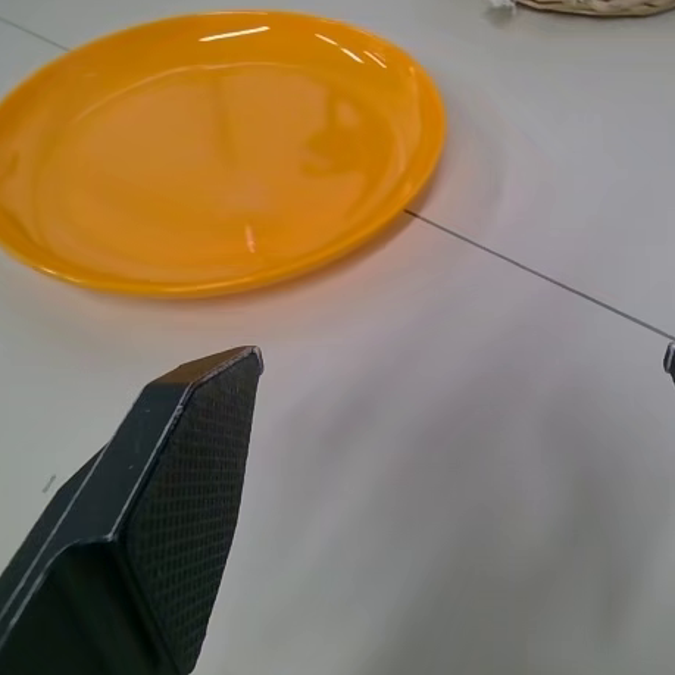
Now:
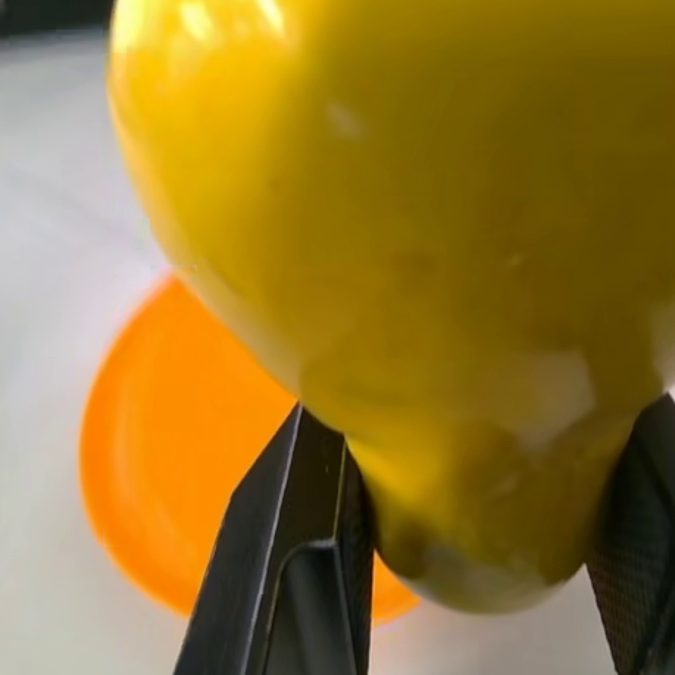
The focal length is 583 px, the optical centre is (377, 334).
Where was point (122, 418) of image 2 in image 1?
[5, 161]
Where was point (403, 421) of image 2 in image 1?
out of view
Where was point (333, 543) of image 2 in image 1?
on the gripper
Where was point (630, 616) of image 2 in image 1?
on the gripper
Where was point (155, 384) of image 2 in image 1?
[44, 140]
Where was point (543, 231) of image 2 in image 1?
out of view
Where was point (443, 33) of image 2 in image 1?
out of view
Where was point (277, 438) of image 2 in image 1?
on the gripper
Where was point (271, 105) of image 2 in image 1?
out of view
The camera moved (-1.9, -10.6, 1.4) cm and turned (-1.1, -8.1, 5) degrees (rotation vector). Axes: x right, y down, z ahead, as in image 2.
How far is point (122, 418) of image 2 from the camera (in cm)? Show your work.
Match in image 1: (5, 161)
Lens distortion: small
With the camera's turn undone = (5, 161) rotated by (1.1, 8.1, -5) degrees = (98, 190)
Shift in y = 190 - 418 = -228 px
Pixels from centre = 190 - 334 = -144 px
Depth = (focal length · move down - pixels from centre · move ahead) / shift = (583 · (-10.6) - (-144) · 1.4) / (-228) = (-6179.8 - (-201.6)) / (-228) = -5978.2 / (-228) = 26.2 cm
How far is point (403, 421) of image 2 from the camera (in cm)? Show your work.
Match in image 1: out of view, so can't triangulate
Depth ≈ 5.7 cm
